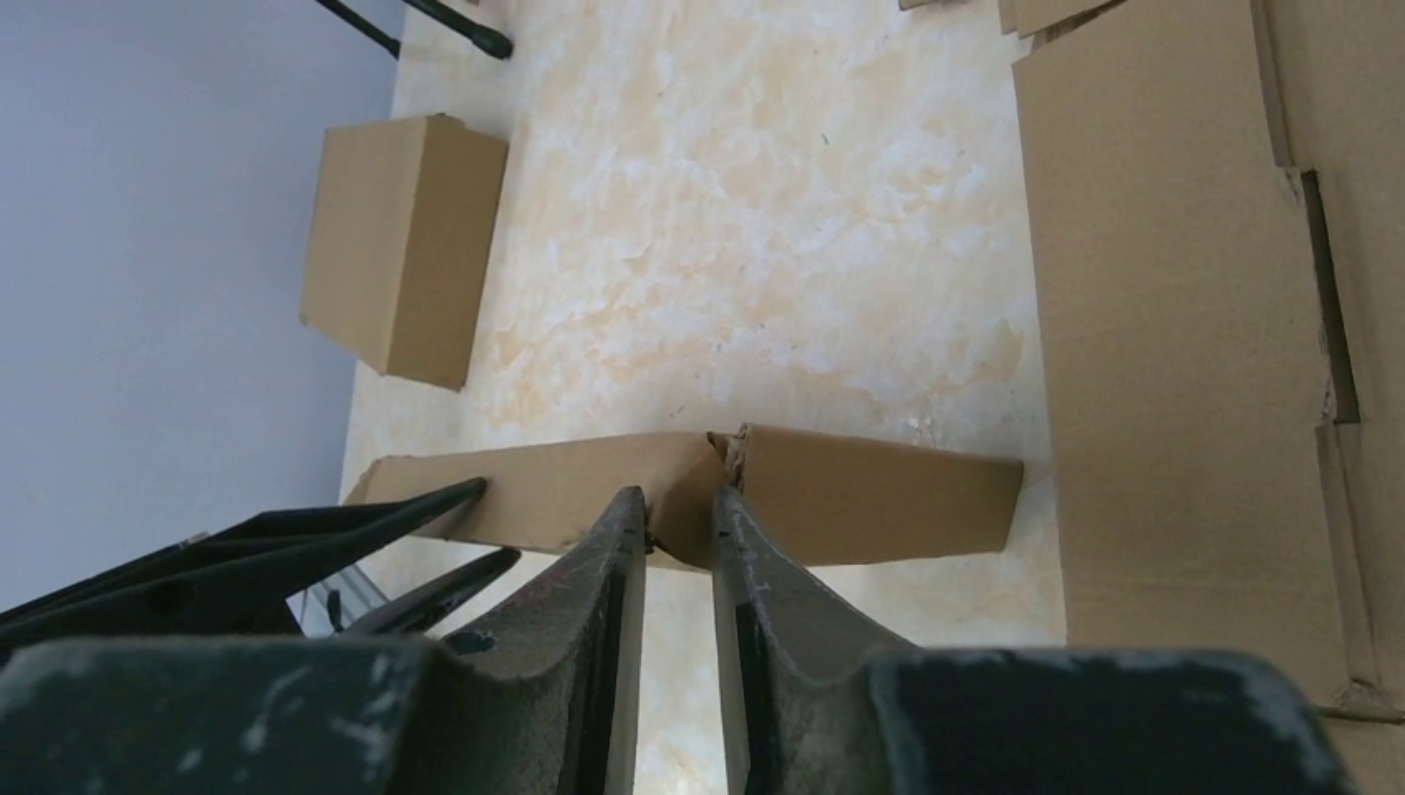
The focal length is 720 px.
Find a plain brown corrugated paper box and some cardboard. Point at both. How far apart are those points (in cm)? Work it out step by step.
Plain brown corrugated paper box: pixel (1231, 496), depth ≈ 16.5 cm
Cardboard: pixel (860, 501), depth ≈ 17.9 cm
Gap in the image plane ≈ 8.4 cm
Depth gap = 17.9 − 16.5 = 1.4 cm
Total distance = √(gap in the image plane² + depth gap²) = √(8.4² + 1.4²) = 8.5 cm
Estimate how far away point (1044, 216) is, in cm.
20.6
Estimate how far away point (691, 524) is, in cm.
15.1
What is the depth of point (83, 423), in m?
0.631
